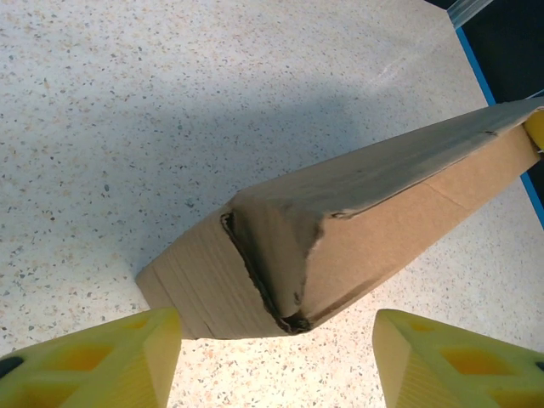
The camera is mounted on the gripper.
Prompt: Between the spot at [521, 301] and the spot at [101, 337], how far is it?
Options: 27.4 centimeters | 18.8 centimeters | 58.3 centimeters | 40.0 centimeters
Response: 58.3 centimeters

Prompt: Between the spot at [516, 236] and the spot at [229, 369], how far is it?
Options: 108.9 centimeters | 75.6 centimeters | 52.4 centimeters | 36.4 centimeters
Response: 52.4 centimeters

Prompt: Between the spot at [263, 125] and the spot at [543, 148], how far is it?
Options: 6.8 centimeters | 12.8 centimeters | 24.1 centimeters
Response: 24.1 centimeters

